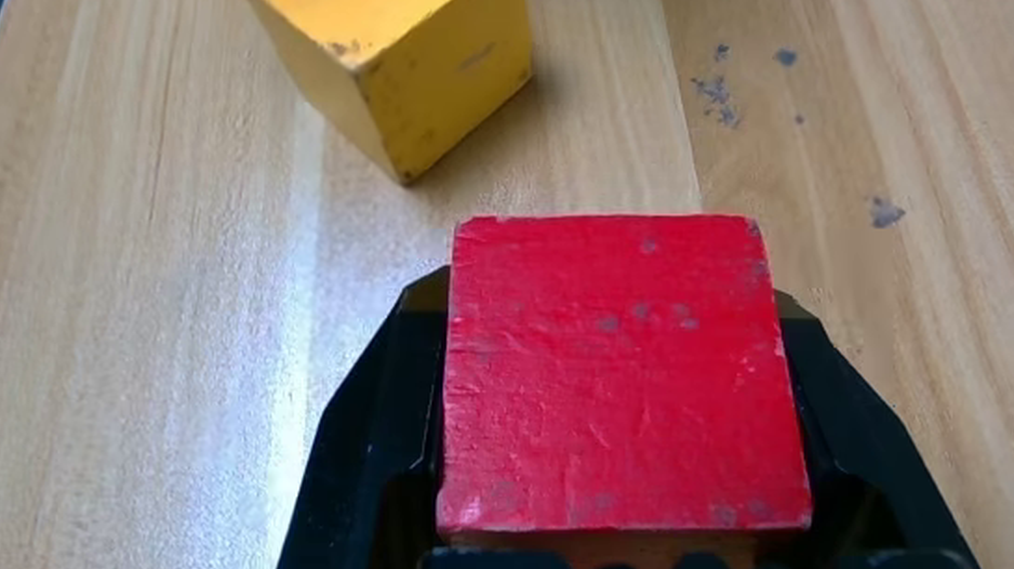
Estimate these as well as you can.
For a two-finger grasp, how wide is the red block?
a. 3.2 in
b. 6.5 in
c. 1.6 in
c
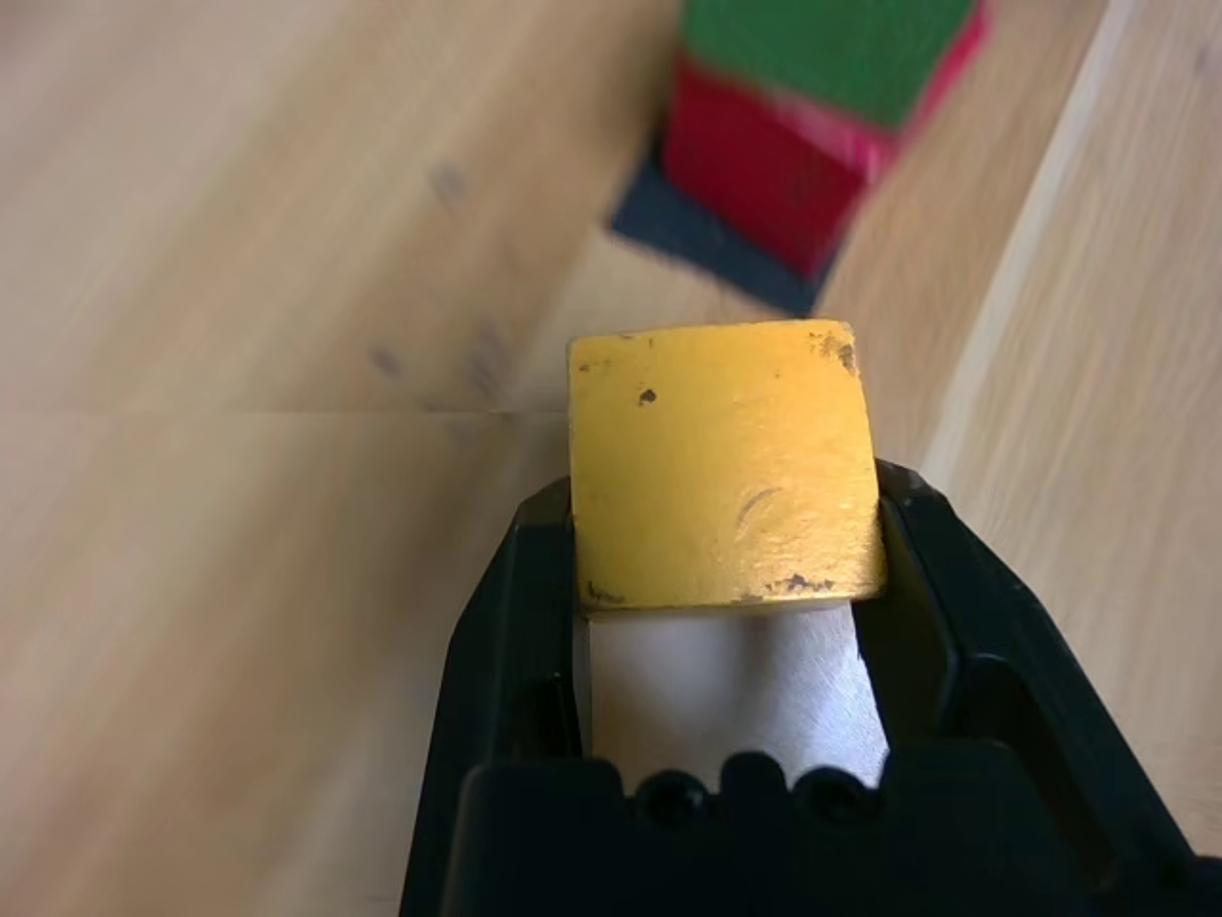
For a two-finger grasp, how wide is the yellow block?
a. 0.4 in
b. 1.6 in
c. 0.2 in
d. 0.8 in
b
